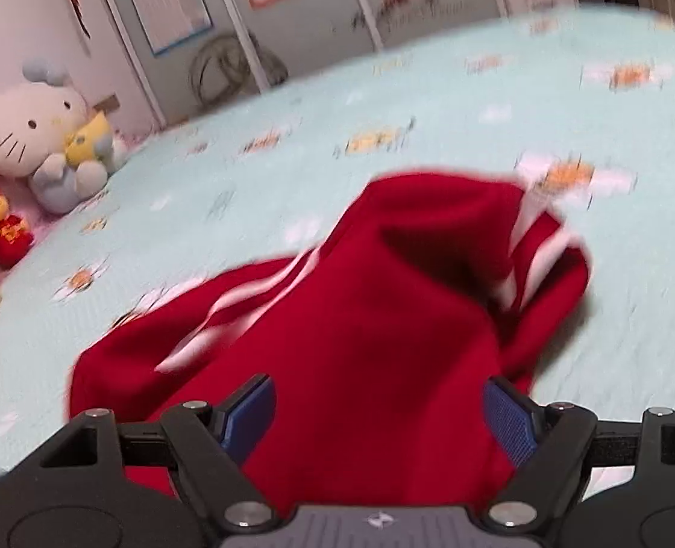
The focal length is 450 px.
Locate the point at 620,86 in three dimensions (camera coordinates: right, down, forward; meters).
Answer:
(0.399, -0.275, 0.511)

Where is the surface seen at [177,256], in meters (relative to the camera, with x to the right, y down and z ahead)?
(-0.196, -0.022, 0.525)

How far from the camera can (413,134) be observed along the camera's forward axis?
0.565 meters

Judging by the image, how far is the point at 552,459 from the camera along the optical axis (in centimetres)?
6.5

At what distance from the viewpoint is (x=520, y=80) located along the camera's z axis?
0.610m

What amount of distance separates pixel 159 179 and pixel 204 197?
0.211 metres

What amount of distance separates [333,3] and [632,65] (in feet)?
6.199

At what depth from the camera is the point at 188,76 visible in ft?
7.712

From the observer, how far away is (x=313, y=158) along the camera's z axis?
23.79 inches

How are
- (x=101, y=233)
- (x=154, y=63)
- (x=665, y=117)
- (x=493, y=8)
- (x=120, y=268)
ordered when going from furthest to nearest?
(x=154, y=63) > (x=493, y=8) > (x=101, y=233) > (x=120, y=268) > (x=665, y=117)

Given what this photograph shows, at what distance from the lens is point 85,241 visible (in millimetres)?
698

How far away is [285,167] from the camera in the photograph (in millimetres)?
611

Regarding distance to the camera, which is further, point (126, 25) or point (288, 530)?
point (126, 25)

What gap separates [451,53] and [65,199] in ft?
3.215

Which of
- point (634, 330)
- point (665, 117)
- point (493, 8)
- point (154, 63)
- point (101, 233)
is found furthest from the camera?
point (154, 63)

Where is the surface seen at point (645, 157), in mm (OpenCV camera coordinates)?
(316, -124, 375)

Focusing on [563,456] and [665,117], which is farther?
[665,117]

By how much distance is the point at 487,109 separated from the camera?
0.562m

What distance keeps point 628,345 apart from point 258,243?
1.207ft

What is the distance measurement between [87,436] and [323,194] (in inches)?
17.93

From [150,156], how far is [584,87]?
889 millimetres

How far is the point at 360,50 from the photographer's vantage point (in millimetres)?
2193

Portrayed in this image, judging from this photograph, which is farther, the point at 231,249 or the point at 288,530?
the point at 231,249
